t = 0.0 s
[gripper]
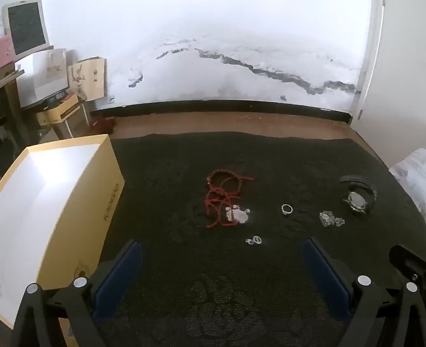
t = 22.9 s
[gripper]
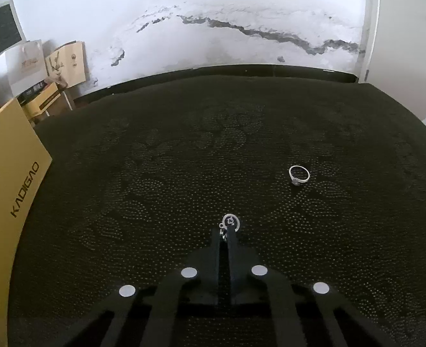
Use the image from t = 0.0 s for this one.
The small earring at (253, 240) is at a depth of 10.6 inches.
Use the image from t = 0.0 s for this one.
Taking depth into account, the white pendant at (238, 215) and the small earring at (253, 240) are 1.9 inches apart.
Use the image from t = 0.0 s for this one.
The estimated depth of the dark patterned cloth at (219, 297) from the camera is 8.2 inches.
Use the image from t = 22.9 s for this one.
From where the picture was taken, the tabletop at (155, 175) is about 7.2 inches away.
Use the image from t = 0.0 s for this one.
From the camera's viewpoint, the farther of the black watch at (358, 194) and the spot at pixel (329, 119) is the spot at pixel (329, 119).
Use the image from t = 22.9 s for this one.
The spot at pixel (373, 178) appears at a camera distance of 6.2 inches.
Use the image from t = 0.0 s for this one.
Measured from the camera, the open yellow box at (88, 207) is 8.7 inches away.
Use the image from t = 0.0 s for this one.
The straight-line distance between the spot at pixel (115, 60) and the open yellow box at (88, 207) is 60.7 inches.
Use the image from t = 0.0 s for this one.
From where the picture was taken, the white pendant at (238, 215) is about 11.9 inches away.
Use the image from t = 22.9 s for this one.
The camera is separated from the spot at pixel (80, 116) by 11.7 inches.
